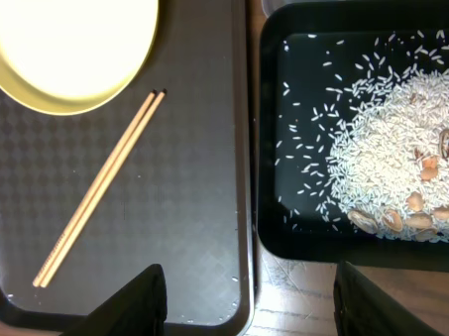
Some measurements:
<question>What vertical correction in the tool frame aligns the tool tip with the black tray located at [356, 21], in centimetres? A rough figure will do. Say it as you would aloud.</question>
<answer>up by eight centimetres</answer>
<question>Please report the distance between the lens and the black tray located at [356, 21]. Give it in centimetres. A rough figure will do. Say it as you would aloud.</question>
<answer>twenty-four centimetres</answer>
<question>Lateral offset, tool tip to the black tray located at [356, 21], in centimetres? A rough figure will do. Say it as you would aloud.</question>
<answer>right by eight centimetres</answer>
